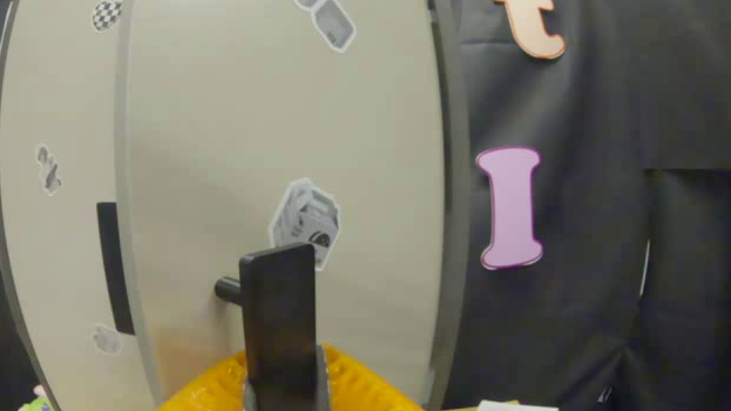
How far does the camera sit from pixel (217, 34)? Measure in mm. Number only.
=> 140
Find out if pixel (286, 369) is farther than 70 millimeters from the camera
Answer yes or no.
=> yes
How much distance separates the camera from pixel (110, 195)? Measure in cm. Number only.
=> 29.9
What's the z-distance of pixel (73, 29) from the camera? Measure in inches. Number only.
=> 10.8
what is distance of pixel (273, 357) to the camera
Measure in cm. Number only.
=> 12.1
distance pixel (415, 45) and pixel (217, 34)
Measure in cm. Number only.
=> 16.9
